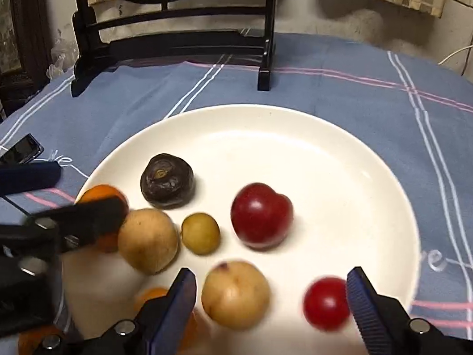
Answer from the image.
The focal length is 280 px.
The real-world width of the large red plum @ [261, 215] is close to 0.041 m.
The physical width of the small yellow-green fruit @ [200, 232] comes out to 0.027 m.
The straight-line distance between the dark purple fruit @ [166, 180] and the large red plum @ [261, 215] is 0.084 m.
Out of the black stand @ [176, 46] and the small yellow-green fruit @ [200, 232], the one further from the camera is the black stand.
The small red fruit @ [327, 303] has a depth from the camera of 0.141 m.
The white plate @ [276, 133] is at a depth of 0.254 m.
Measured from the camera, the farther of the large red plum @ [261, 215] and the dark purple fruit @ [166, 180] is the dark purple fruit.
